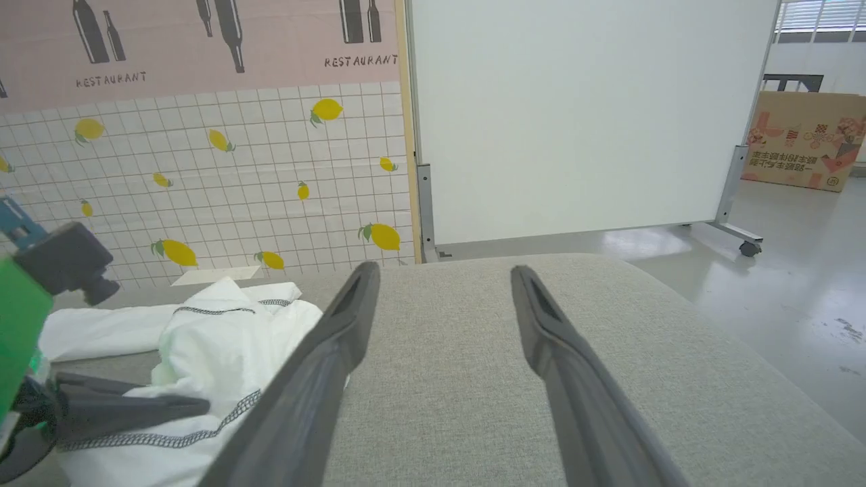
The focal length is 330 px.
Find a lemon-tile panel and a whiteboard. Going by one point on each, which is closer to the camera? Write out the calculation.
Lemon-tile panel: pixel (237, 176), depth: about 88.5 cm
Whiteboard: pixel (576, 116), depth: about 107.1 cm
Depths: 88.5 < 107.1
Answer: lemon-tile panel
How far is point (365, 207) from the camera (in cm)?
94.6
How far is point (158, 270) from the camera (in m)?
0.979
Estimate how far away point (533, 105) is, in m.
1.047
